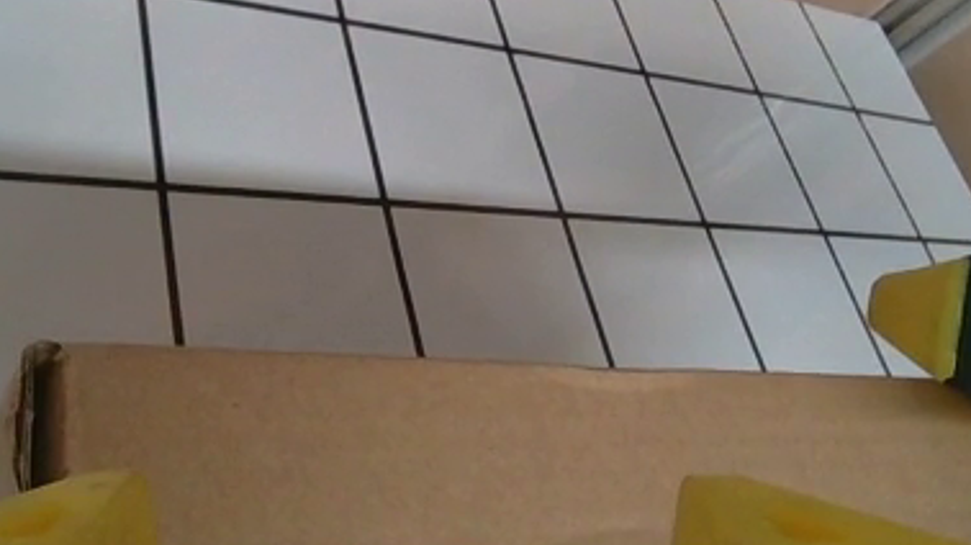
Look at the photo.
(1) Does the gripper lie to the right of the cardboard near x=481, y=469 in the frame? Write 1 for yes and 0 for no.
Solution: 0
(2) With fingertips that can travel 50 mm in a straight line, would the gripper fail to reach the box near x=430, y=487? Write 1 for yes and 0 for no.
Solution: 1
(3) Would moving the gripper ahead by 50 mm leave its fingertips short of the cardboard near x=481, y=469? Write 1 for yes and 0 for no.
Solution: 1
